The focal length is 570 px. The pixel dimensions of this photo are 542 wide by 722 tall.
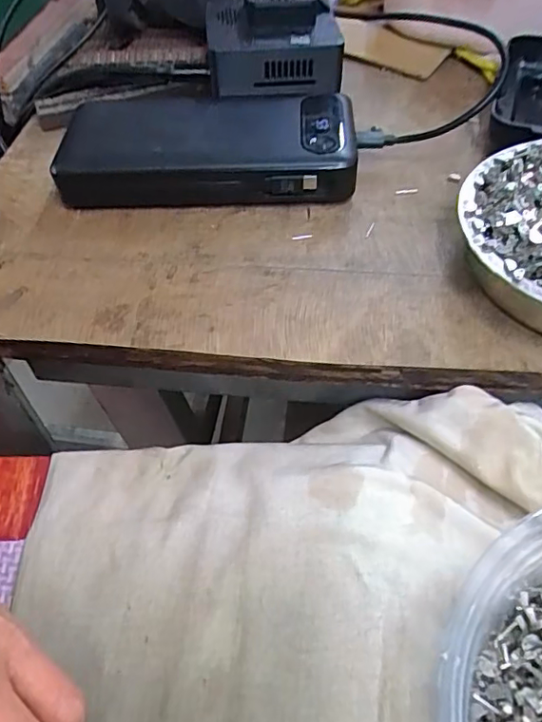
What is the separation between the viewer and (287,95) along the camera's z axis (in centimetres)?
31.7

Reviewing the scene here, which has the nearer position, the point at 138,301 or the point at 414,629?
the point at 414,629

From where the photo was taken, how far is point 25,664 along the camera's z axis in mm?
160

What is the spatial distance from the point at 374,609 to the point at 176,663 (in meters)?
0.069

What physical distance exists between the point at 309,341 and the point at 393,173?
0.127 meters

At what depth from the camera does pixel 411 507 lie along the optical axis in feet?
0.732

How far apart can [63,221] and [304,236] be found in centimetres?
12.6

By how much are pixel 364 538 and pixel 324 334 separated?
0.084 metres

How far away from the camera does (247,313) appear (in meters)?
0.253

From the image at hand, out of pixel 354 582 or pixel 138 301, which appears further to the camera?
pixel 138 301

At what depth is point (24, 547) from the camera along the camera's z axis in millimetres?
217

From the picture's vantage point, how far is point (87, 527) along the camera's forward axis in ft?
0.726

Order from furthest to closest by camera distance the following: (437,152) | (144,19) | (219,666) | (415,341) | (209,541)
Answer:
(144,19) > (437,152) > (415,341) > (209,541) > (219,666)

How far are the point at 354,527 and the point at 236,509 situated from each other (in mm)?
46

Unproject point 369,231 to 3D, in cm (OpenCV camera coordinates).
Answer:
(4.8, -6.4, 28.1)

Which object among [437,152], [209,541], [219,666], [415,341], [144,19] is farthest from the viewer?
[144,19]

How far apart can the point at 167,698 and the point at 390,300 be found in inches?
6.90

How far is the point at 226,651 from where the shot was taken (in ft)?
0.626

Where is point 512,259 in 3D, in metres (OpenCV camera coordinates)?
(0.096, -0.040, 0.225)

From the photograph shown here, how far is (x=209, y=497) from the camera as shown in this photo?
228 mm

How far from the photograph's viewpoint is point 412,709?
0.588 ft

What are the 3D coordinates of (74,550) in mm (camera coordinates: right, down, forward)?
(-74, 72, 215)
